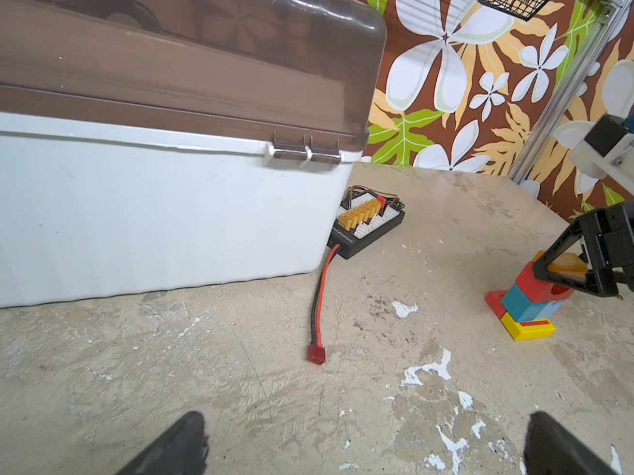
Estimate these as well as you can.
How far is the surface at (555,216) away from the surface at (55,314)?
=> 814 mm
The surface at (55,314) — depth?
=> 255 mm
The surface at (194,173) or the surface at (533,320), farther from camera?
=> the surface at (533,320)
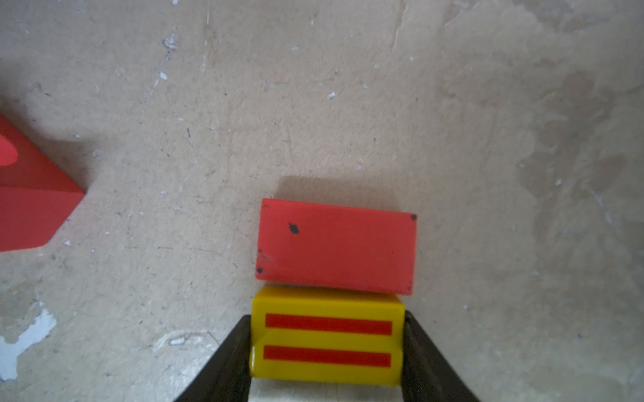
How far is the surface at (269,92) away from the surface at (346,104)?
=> 36 mm
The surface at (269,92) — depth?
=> 104 mm
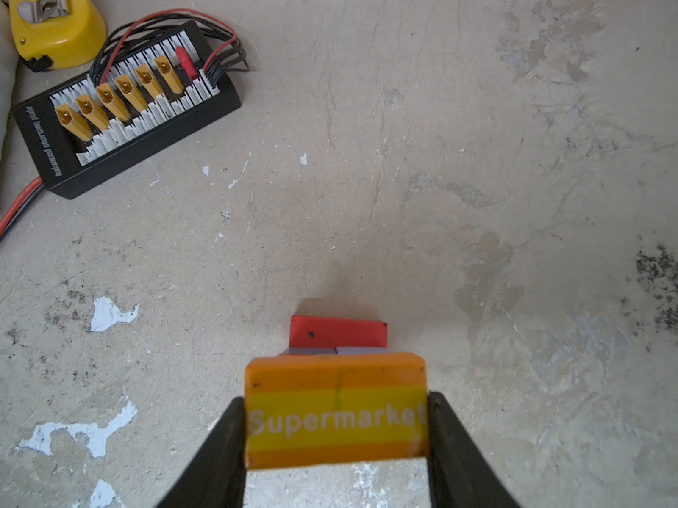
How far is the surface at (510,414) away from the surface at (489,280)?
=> 81 mm
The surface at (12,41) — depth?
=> 202 mm
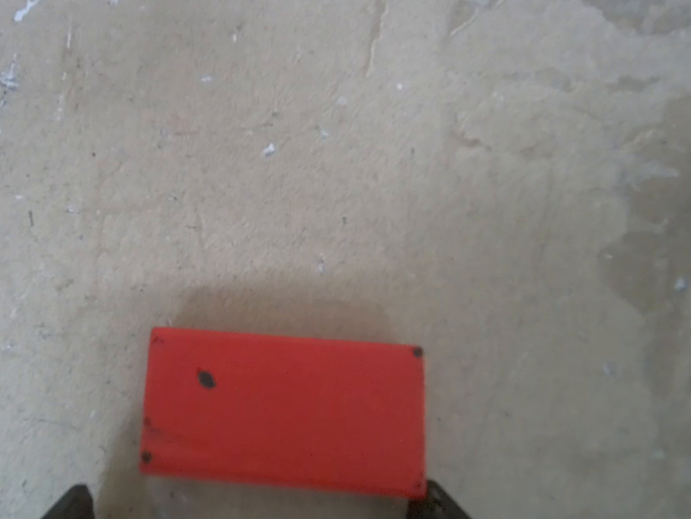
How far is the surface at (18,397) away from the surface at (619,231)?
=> 159 mm
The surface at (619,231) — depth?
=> 127 mm
